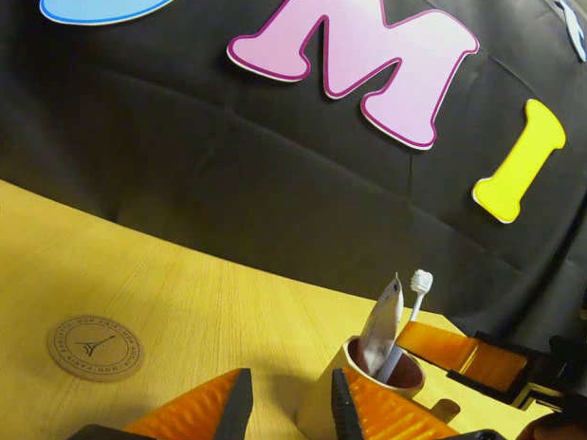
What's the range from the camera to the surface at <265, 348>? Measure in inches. 12.6
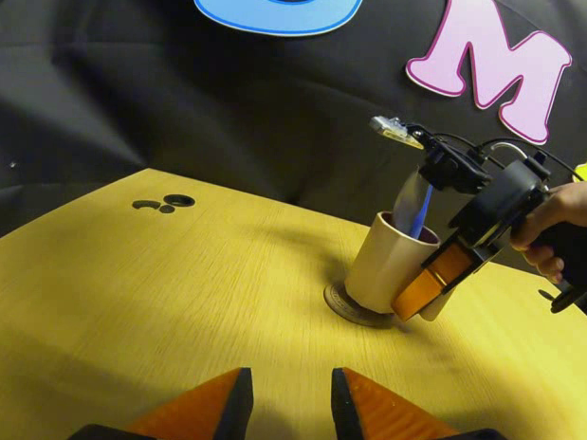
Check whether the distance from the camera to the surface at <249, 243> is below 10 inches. nope
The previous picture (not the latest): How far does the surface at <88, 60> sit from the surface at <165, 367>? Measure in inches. 18.3
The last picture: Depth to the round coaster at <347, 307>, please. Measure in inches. 12.9
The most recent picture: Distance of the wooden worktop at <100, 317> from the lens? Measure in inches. 8.2
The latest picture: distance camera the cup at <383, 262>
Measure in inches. 11.6
